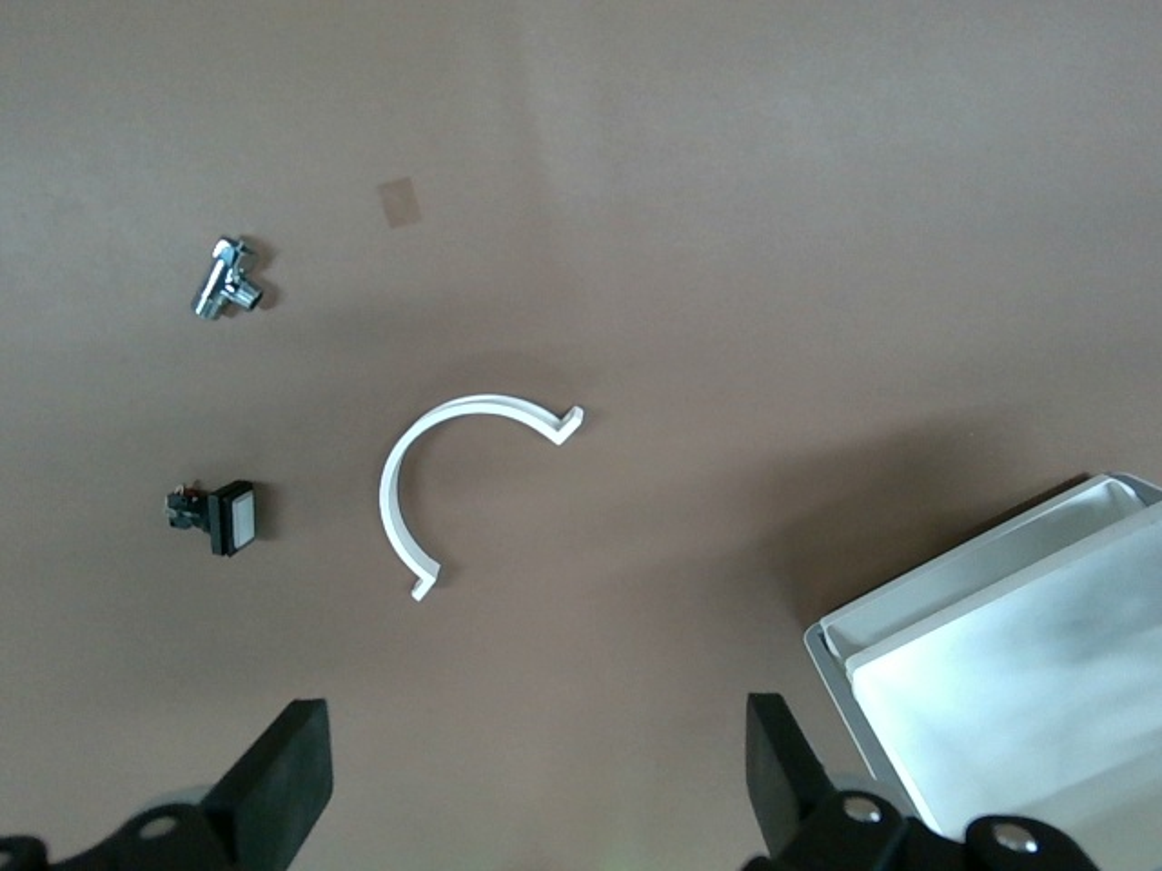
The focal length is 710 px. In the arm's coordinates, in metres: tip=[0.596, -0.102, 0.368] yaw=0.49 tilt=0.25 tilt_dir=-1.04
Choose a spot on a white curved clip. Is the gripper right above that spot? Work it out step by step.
White curved clip: at (527, 412)
Where the gripper would land: (565, 360)
Offset right in the picture ≈ -0.028 m
Offset up in the picture ≈ -0.034 m
Picture right, in the arm's axes = (cos(yaw), sin(yaw)) = (cos(0.49), sin(0.49)) = (0.882, 0.471)
Picture up, in the arm's axes = (-sin(yaw), cos(yaw)) = (-0.471, 0.882)
Move = offset right × picture right + offset up × picture up = -0.028 × (0.882, 0.471) + (-0.034) × (-0.471, 0.882) = (-0.009, -0.043) m
Goal = tip + move = (0.596, -0.102) + (-0.009, -0.043) = (0.587, -0.145) m
Distance to move = √((-0.009)² + (-0.043)²) = 0.044 m
Lined up (within 0.02 m)? 0.044 ≥ 0.02, so no
